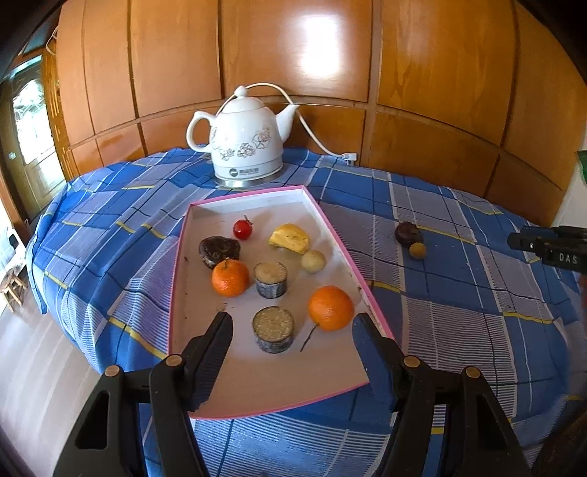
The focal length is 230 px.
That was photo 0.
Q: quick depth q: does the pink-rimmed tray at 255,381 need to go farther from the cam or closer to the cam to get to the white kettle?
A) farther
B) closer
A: A
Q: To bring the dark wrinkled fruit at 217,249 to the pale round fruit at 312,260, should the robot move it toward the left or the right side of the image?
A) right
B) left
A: A
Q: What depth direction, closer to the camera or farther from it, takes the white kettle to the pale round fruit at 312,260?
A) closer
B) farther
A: A
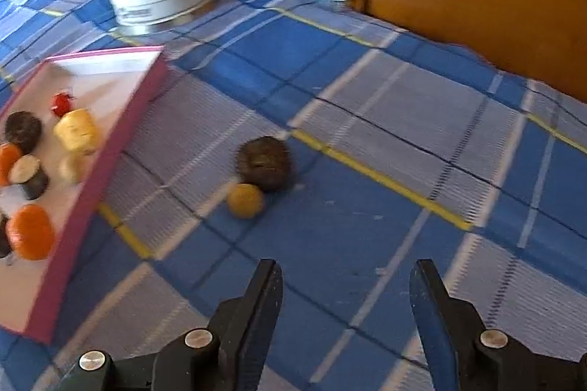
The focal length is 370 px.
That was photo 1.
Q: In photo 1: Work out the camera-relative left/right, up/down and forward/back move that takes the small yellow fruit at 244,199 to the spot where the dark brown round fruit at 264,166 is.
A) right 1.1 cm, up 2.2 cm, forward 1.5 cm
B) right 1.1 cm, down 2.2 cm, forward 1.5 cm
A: A
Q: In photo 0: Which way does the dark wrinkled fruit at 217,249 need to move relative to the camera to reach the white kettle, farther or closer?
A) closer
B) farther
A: B
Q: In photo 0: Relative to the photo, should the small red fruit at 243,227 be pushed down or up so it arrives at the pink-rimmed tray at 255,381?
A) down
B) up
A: A
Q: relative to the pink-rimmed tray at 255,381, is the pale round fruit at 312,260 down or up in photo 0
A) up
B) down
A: A
